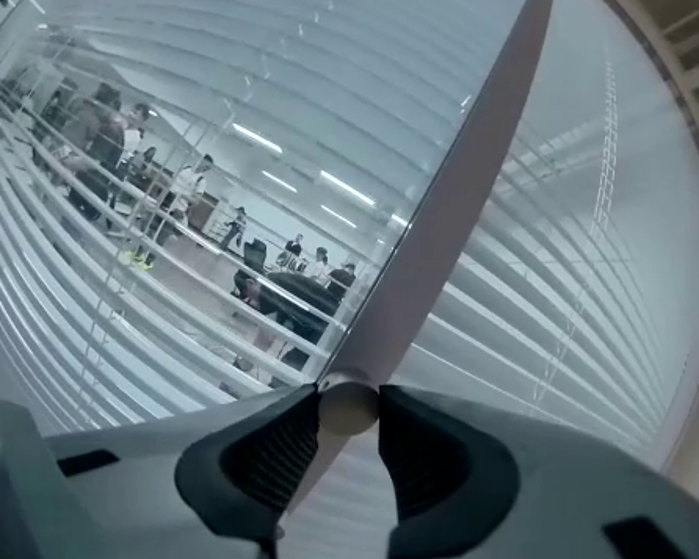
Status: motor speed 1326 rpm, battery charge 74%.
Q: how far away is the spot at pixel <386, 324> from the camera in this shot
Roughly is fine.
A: Around 110 millimetres
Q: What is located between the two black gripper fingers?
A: A pale, rounded object is between the two black gripper fingers.
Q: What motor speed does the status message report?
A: The status message reports a motor speed of 1326 rpm.
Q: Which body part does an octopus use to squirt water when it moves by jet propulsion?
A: An octopus uses its siphon to squirt water for jet propulsion.
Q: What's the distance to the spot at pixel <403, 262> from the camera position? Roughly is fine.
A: Around 109 millimetres
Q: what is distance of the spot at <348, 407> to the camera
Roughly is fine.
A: Around 96 millimetres
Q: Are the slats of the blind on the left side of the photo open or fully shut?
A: The slats on the left are open.
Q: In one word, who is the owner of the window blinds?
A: Unknown
